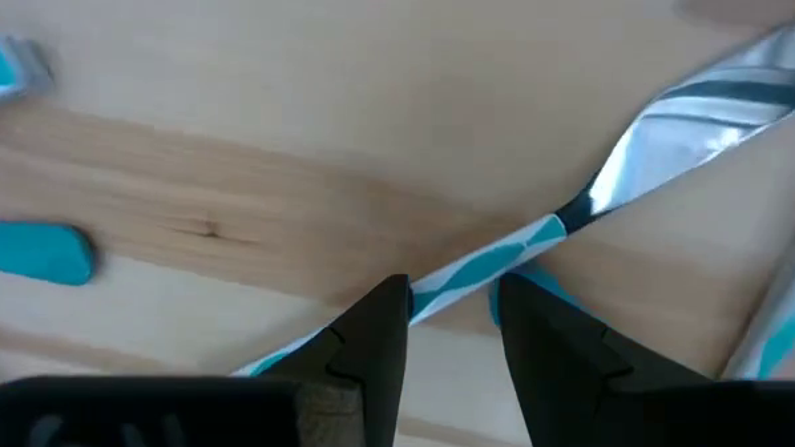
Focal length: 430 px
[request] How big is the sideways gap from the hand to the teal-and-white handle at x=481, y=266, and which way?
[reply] Right: 5 mm
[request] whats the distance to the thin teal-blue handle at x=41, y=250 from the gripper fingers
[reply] Roughly 108 mm
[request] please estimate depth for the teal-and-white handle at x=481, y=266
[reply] Roughly 104 mm
